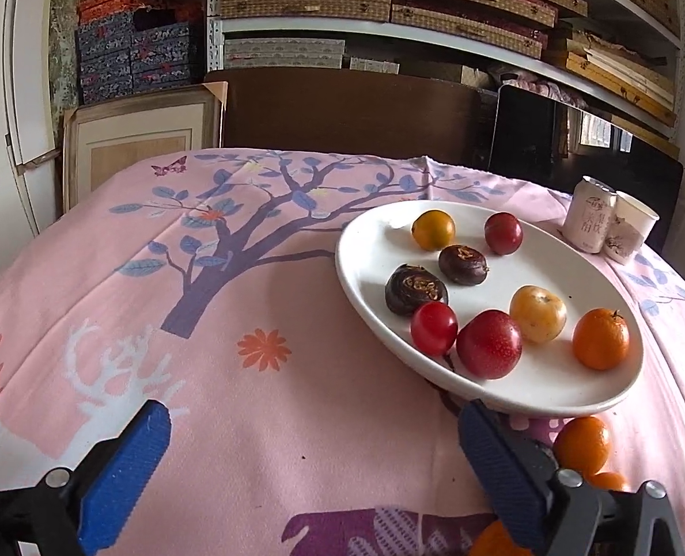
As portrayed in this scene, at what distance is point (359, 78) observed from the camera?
0.995 m

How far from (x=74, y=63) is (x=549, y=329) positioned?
165.6 cm

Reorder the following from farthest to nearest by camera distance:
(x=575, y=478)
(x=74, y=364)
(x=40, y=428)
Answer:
(x=74, y=364), (x=40, y=428), (x=575, y=478)

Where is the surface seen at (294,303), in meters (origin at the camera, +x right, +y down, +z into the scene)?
(-0.033, 0.017, 0.244)

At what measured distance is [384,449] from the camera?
0.527 feet

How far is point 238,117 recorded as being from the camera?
1.039 meters

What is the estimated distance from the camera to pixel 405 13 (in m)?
0.879

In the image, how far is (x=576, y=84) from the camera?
94.7 centimetres

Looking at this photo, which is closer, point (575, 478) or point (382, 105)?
point (575, 478)

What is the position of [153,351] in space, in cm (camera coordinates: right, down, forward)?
(-11.6, 4.4, 19.3)

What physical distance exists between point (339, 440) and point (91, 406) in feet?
0.455

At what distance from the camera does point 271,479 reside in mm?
141

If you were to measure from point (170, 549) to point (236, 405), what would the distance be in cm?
8.5

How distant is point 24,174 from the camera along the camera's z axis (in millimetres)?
835

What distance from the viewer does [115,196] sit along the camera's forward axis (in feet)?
1.234

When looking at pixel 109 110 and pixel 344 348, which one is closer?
pixel 344 348

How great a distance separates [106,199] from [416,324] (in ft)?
1.307

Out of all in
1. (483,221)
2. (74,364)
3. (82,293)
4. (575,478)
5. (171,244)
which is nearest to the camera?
(575,478)

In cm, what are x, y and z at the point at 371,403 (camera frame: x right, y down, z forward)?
(1.6, 6.7, 18.3)

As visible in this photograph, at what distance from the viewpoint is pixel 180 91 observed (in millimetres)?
946

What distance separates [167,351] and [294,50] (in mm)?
1121

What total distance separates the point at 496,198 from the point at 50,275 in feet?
1.815

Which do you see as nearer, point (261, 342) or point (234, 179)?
point (261, 342)
